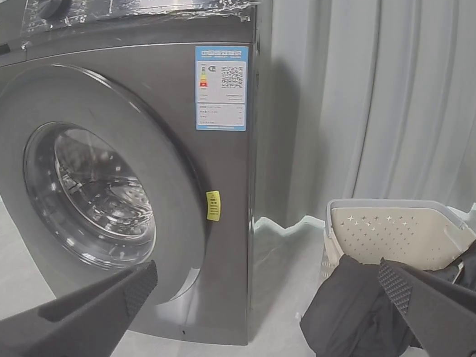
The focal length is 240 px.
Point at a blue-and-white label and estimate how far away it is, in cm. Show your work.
Position in the image: (222, 89)
Endpoints: (220, 130), (222, 45)
Apparent span = √((222 - 220)² + (130 - 45)²) = 85 px
Actual span ≈ 11.2 cm
Depth = focal length · actual span / apparent span = 240 · 11.2 / 85 = 31.6 cm
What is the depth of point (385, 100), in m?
0.879
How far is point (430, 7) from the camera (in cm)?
76.3
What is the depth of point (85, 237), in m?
0.433
